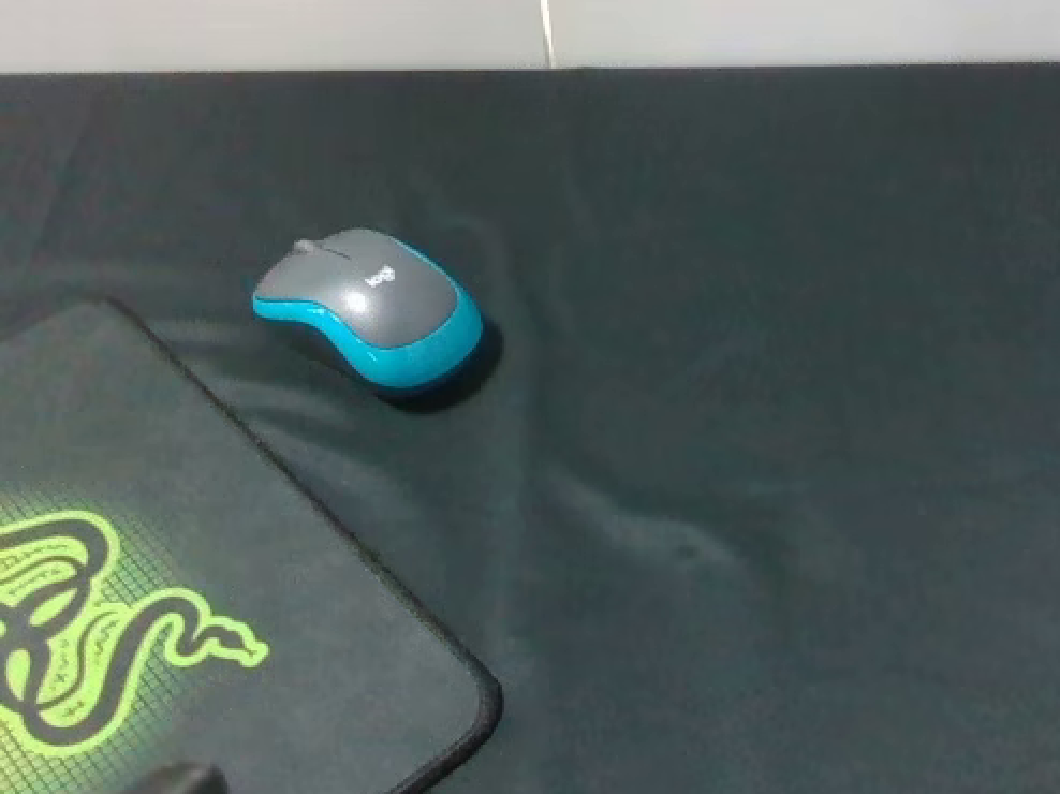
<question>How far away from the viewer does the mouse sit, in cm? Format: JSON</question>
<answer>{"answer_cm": 46.4}</answer>
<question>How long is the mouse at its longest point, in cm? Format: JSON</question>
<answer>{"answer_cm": 8.1}</answer>
